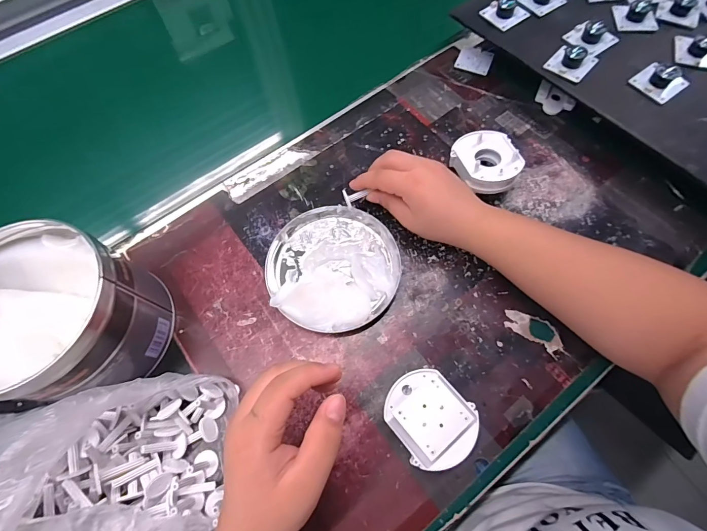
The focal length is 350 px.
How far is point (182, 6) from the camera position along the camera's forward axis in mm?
602

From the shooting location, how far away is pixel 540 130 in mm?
412

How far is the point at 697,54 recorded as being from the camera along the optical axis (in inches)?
15.41

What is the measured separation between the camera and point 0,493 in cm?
19.3

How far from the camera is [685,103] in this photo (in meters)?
0.368

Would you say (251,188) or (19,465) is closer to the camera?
(19,465)

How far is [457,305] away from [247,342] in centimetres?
20.0

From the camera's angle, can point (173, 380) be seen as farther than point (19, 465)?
Yes

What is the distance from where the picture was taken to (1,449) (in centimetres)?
20.4

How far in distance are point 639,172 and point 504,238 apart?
0.209 m

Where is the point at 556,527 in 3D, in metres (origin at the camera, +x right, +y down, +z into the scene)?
(0.151, 0.195, 0.265)

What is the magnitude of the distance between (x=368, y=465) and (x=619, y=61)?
0.492 metres

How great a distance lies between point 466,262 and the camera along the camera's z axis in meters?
0.350

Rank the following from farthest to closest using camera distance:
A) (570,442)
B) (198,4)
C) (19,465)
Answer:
(198,4), (570,442), (19,465)

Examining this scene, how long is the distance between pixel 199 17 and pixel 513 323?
72.1 cm

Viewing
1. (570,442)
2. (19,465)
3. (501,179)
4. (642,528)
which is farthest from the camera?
(570,442)

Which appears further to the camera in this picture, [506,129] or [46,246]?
[506,129]

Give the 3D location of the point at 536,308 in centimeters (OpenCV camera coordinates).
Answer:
(16.8, 3.9, 32.5)

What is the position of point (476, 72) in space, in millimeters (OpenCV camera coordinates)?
(157, -245, 451)

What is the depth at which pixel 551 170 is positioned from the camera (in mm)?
387

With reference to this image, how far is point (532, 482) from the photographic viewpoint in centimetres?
43.6

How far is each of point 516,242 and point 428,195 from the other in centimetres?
8.4

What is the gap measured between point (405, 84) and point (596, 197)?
0.259m
